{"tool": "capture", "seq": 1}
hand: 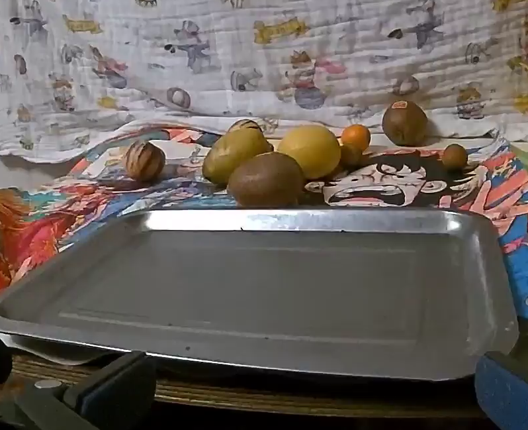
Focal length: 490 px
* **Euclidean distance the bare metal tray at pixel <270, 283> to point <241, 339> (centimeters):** 6.5
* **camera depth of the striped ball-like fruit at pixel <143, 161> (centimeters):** 54.8
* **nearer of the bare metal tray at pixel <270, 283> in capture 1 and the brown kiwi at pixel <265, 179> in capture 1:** bare metal tray
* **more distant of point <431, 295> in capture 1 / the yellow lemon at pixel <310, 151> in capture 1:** yellow lemon at pixel <310, 151> in capture 1
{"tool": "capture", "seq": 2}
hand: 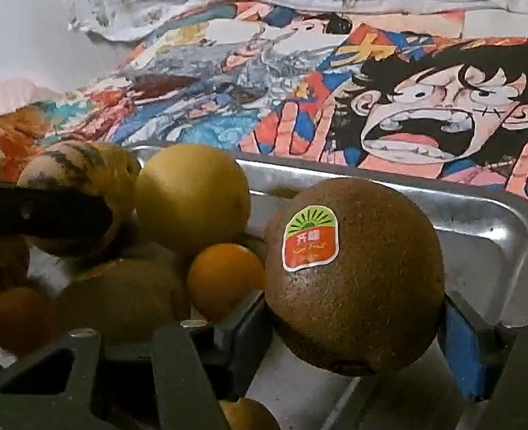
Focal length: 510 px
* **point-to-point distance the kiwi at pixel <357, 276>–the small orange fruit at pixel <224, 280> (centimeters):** 8.6
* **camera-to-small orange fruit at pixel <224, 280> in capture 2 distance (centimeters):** 20.2
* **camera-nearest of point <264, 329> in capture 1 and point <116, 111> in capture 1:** point <264, 329> in capture 1
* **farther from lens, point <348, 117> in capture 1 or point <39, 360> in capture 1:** point <348, 117> in capture 1
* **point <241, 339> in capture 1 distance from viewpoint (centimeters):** 25.1
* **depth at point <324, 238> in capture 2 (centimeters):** 13.2
